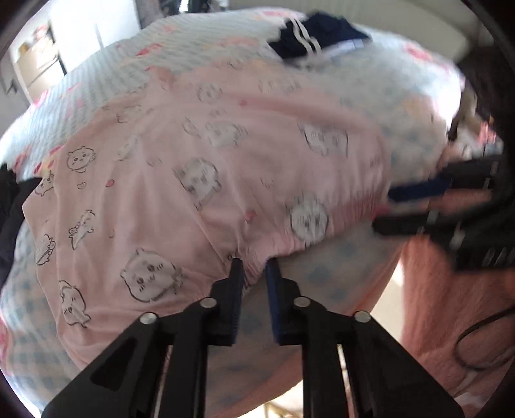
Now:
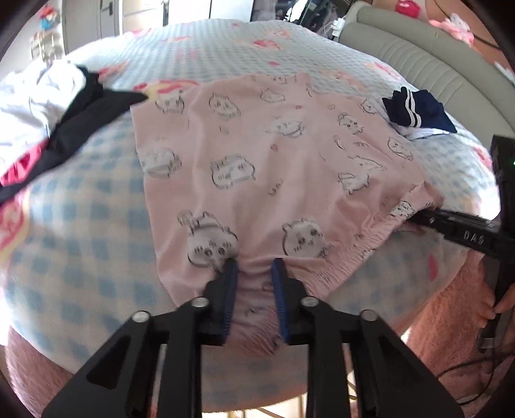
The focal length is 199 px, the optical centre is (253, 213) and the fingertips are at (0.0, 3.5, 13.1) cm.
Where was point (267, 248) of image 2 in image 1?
[118, 299]
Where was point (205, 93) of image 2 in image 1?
[63, 157]
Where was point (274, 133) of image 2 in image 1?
[112, 165]
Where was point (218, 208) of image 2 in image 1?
[72, 275]
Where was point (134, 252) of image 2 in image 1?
[51, 328]
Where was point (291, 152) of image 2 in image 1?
[125, 178]
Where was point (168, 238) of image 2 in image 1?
[58, 312]
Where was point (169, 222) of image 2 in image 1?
[56, 298]
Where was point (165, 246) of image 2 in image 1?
[57, 318]
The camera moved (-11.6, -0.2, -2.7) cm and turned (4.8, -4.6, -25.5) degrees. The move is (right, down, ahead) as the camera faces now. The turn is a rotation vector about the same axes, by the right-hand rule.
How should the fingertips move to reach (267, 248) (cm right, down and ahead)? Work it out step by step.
Same point in image 1: (118, 299)
Lens distortion: too large to triangulate
Estimated depth ≈ 13.0 cm
Right of the camera = (x - centre x) * depth / focal length = (267 - 253) * 13.0 / 199 = 0.9 cm
Down from the camera = (y - centre y) * depth / focal length = (248 - 213) * 13.0 / 199 = 2.3 cm
Offset = (right, down, depth) - fingertips = (0.9, 2.3, 13.0) - (0.0, 3.5, 13.1) = (0.9, -1.2, -0.1) cm
If I closed now, would that point be between the fingertips? maybe
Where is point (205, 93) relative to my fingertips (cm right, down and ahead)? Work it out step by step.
Same point in image 1: (63, 157)
Lens distortion: too large to triangulate
Estimated depth ≈ 20.5 cm
Right of the camera ≈ -5.7 cm
Down from the camera ≈ -14.6 cm
Offset = (right, down, depth) - fingertips = (-5.7, -14.6, 20.5) - (0.0, 3.5, 13.1) = (-5.7, -18.1, 7.4) cm
If I closed now, would that point be between the fingertips? no
